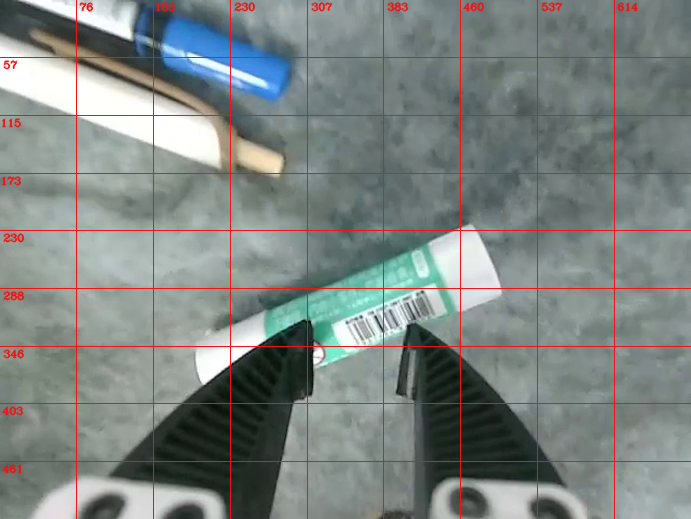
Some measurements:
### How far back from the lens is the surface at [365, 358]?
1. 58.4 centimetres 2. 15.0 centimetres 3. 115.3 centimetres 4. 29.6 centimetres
2

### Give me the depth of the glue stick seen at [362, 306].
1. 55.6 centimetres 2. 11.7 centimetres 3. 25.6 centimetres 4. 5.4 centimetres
2

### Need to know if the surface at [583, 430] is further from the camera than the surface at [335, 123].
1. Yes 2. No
1

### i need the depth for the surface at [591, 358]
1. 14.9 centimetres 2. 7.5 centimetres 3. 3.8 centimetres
1

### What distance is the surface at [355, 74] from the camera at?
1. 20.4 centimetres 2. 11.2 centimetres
2

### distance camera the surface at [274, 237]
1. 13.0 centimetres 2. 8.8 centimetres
1

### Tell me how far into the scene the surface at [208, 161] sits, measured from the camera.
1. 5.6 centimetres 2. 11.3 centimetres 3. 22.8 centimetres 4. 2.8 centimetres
2

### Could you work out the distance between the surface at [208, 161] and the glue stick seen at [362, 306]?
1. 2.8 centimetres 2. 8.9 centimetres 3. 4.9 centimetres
3

